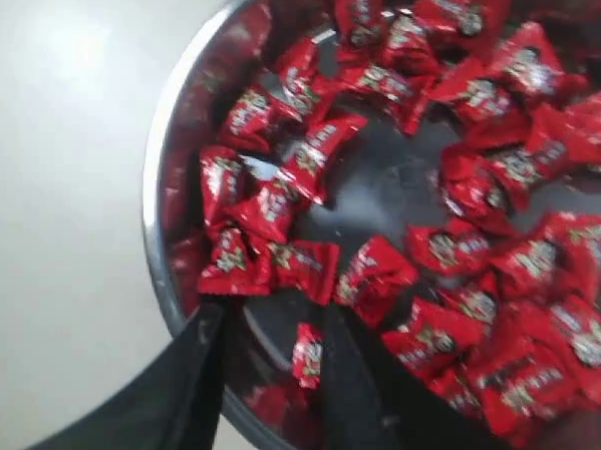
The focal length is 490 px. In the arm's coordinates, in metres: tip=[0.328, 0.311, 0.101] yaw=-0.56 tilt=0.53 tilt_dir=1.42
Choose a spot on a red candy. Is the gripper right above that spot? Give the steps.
Red candy: at (303, 170)
Spot straight below the gripper: (326, 308)
Gap right in the image: about -0.011 m
Gap up in the image: about 0.064 m
Image right, in the arm's axes = (cos(yaw), sin(yaw)) = (cos(-0.56), sin(-0.56)) = (0.847, -0.531)
Image up, in the arm's axes = (-sin(yaw), cos(yaw)) = (0.531, 0.847)
Move = gap right * image right + gap up * image up = -0.011 * (0.847, -0.531) + 0.064 * (0.531, 0.847) = (0.025, 0.060) m
Goal = tip + move = (0.328, 0.311) + (0.025, 0.060) = (0.353, 0.371) m
Distance to move = sqrt(0.025^2 + 0.060^2) = 0.065 m
Lined up (within 0.02 m)? 0.065 >= 0.02, so no
